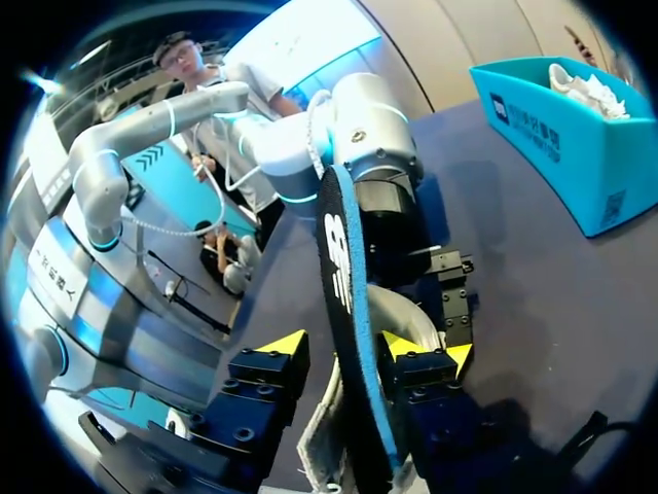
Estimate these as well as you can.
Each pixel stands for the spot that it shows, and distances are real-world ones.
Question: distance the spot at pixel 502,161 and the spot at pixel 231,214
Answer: 2702 mm

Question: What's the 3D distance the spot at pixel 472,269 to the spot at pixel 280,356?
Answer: 146 mm

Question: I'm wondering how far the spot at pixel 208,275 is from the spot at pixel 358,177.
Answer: 2325 mm

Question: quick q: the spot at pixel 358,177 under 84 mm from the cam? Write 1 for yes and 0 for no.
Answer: 0

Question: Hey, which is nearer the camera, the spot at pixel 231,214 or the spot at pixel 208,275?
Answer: the spot at pixel 208,275

